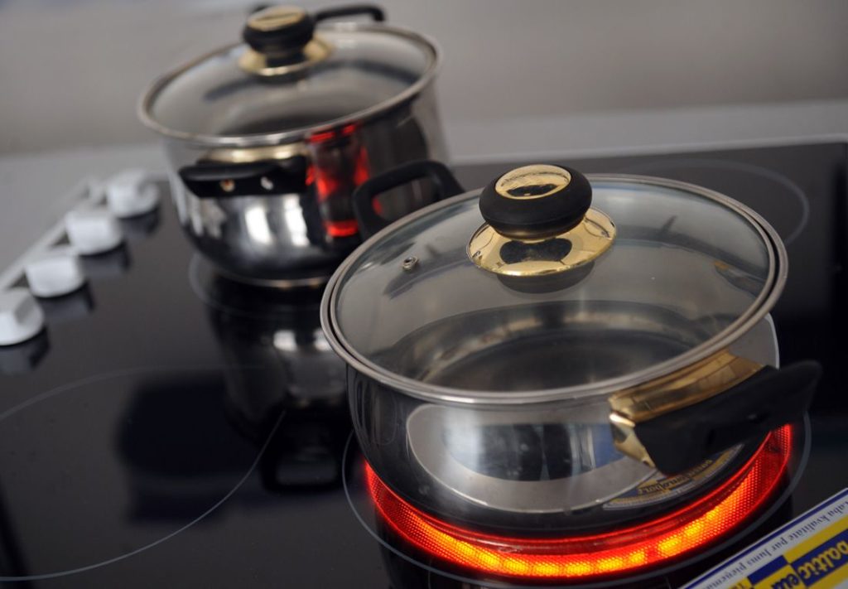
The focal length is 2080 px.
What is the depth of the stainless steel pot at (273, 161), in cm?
129.1
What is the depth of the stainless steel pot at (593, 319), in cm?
108.2
